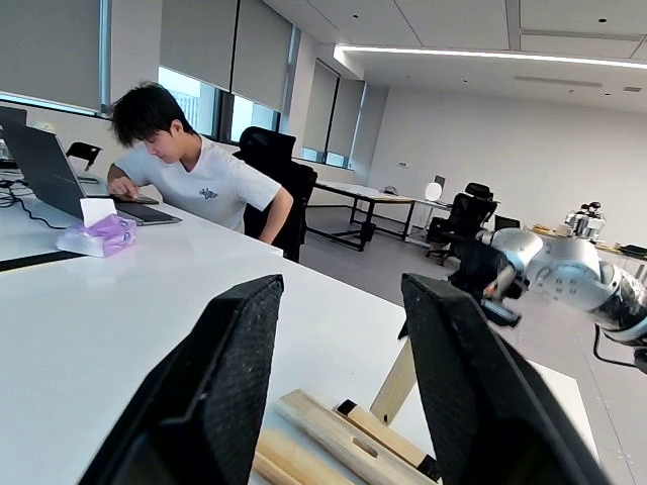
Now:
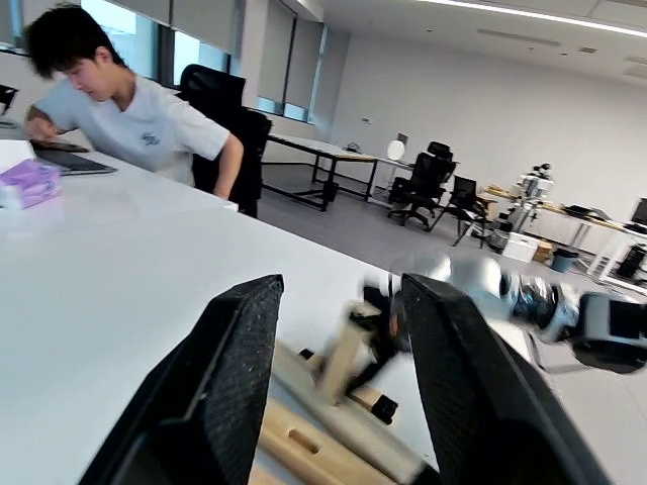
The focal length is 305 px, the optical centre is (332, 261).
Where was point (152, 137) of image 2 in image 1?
[211, 192]
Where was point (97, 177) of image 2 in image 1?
[165, 227]
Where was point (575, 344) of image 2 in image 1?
moved
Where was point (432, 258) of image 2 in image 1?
hidden
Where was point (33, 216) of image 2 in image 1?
[112, 263]
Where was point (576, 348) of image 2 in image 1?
moved
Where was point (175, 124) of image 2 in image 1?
[231, 179]
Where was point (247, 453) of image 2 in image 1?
on the gripper
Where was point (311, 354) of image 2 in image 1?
[350, 403]
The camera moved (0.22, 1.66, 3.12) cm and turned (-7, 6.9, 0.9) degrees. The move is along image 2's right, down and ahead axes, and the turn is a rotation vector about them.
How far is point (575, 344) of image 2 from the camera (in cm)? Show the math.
In image 1: it moved, so can't triangulate
Depth ≈ 30.4 cm
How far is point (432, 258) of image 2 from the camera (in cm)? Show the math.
In image 1: hidden, so can't triangulate
Depth ≈ 36.0 cm
